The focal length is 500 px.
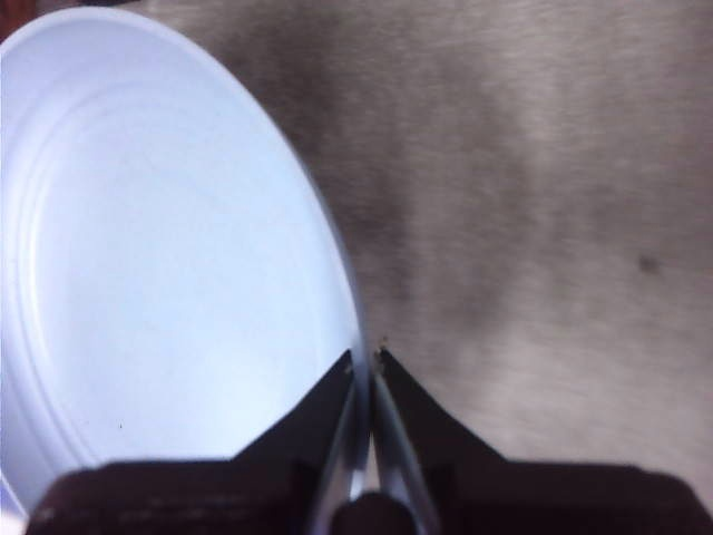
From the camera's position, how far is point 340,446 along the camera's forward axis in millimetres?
92

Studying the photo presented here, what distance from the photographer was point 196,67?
0.151 metres

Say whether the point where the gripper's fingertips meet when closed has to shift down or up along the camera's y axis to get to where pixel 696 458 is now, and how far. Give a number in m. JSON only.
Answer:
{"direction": "down", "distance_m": 0.033}

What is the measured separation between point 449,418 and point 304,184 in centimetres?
8.0

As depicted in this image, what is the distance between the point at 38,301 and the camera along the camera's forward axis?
212 mm

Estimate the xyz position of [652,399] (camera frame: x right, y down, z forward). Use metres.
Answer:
(0.097, 0.045, 0.170)

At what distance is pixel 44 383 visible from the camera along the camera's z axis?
8.45 inches

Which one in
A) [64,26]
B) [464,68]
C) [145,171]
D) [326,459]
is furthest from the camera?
[464,68]

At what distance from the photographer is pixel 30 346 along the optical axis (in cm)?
21.5

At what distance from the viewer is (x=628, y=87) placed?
0.574 ft

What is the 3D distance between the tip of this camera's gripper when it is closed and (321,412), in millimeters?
30

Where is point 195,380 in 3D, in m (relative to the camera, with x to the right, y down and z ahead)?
(-0.062, 0.042, 0.184)

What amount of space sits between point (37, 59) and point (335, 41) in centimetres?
11.8

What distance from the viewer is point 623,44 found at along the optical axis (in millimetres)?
176

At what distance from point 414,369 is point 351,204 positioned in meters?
0.076

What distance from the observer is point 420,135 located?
0.207m

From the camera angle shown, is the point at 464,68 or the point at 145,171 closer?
the point at 145,171

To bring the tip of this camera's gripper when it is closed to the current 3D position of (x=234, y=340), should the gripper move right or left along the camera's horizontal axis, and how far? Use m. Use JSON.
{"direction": "left", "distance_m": 0.047}

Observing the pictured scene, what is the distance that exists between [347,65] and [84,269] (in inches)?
5.50

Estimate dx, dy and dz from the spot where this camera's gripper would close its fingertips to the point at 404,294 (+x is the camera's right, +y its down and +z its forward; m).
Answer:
(0.016, -0.018, 0.086)

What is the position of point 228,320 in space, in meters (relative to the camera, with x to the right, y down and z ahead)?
(-0.048, 0.019, 0.175)

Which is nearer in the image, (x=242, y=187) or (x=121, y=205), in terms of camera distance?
(x=242, y=187)

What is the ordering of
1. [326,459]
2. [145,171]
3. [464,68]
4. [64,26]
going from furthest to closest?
[464,68]
[145,171]
[64,26]
[326,459]

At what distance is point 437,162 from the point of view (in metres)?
0.204

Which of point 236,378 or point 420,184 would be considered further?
point 420,184

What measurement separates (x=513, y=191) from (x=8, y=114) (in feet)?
0.616

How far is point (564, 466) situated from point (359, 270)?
0.164 metres
